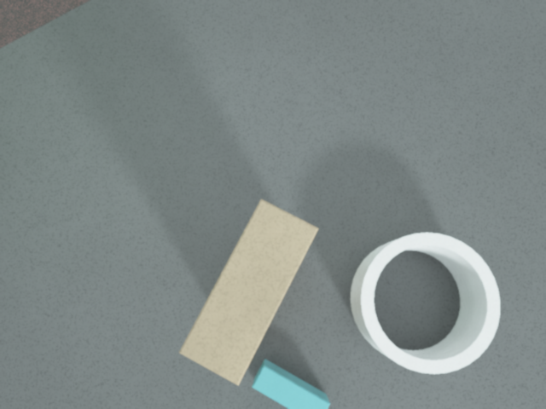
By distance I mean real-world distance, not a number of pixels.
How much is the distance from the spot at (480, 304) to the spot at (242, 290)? Approximately 0.199 m.
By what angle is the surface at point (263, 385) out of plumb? Approximately 89 degrees.
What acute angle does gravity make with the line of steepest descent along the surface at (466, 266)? Approximately 1 degree.
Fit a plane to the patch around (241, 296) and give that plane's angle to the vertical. Approximately 90 degrees.
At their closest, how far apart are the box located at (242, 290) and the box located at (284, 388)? Approximately 0.014 m.
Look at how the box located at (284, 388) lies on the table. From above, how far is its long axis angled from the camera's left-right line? Approximately 29 degrees.
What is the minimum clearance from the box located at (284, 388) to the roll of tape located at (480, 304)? Approximately 0.050 m.
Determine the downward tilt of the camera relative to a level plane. Approximately 80 degrees.
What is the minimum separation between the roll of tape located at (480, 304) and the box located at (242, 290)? Approximately 0.045 m.
